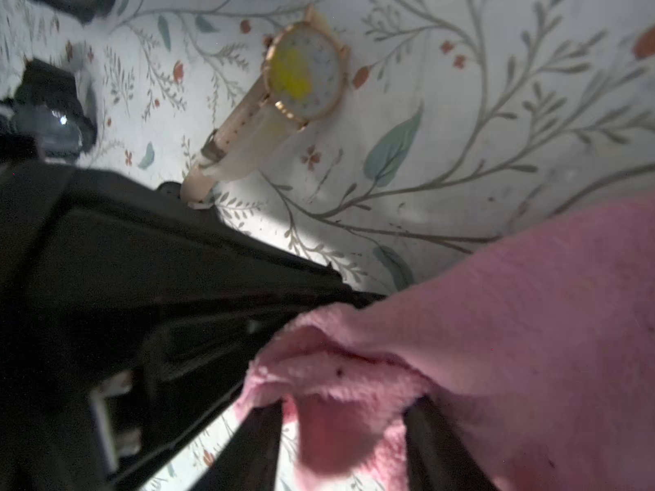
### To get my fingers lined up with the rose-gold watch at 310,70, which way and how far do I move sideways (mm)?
15 mm to the left

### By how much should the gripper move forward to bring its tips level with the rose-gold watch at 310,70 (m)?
approximately 0.061 m

